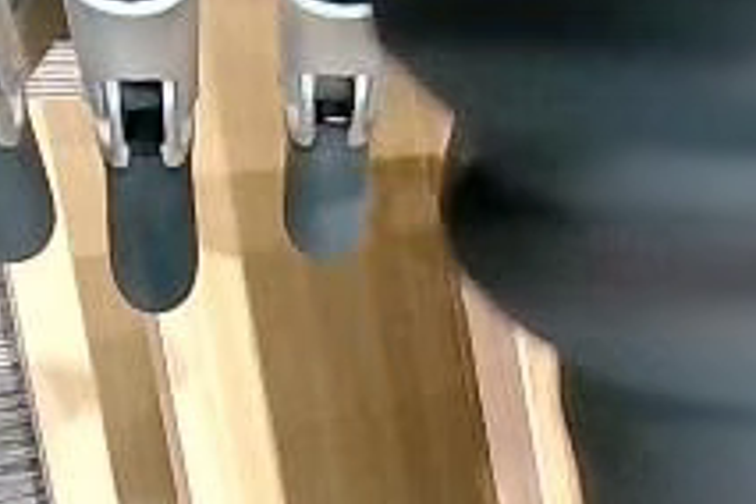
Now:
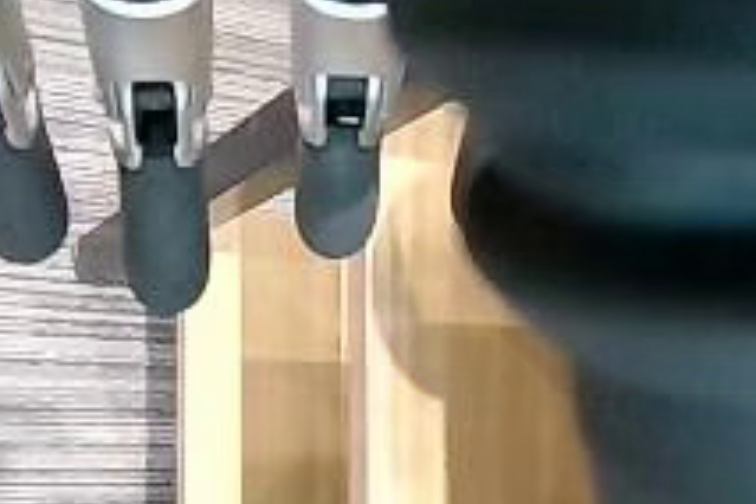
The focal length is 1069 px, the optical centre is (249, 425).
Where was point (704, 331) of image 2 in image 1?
on the gripper
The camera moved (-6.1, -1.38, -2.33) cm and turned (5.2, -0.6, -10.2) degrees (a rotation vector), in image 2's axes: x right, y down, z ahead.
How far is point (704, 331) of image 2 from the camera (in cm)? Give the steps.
Match in image 1: it moves with the camera, so can't triangulate
Depth ≈ 5.4 cm
